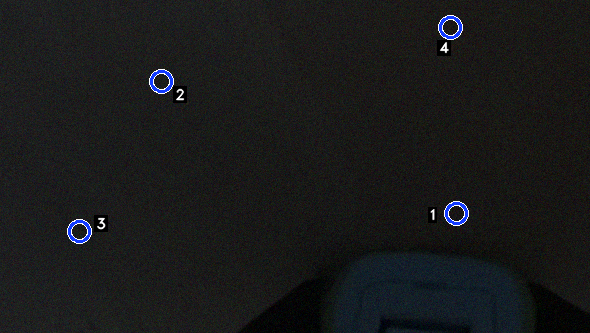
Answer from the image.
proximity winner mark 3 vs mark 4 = mark 4
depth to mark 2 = 3.9 inches
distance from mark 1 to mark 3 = 2.5 inches
